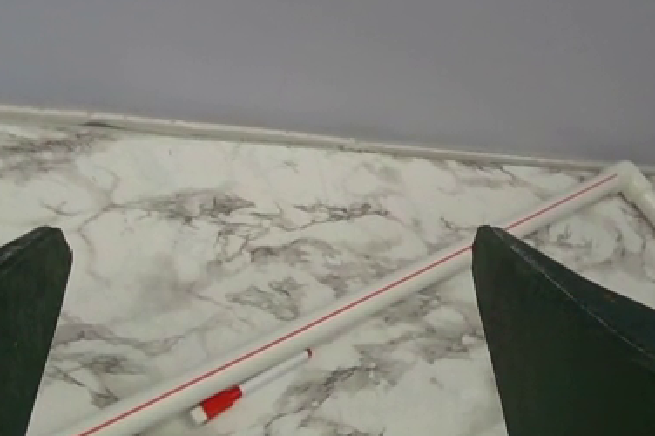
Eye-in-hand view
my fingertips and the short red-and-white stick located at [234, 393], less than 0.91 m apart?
yes
